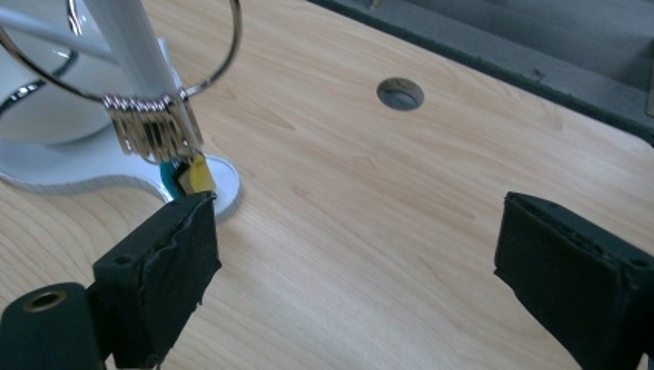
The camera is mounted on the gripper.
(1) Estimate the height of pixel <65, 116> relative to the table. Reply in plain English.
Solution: Its height is 5.8 cm.
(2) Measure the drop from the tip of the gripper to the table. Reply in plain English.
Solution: The drop is 14.3 cm.
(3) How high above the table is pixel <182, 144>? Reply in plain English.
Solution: Its height is 9.2 cm.
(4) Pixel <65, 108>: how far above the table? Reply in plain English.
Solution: It's 6.5 cm up.
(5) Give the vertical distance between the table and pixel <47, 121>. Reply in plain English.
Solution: It's 6.0 cm up.
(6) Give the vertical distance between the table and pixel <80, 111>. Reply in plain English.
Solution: Its height is 5.7 cm.
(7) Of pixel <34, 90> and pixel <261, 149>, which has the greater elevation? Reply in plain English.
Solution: It's pixel <34, 90>.
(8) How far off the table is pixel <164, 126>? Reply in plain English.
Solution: It's 10.6 cm up.
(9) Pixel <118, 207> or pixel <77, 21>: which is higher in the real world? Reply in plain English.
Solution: It's pixel <77, 21>.
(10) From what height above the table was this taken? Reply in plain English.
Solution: It's 24.2 cm up.
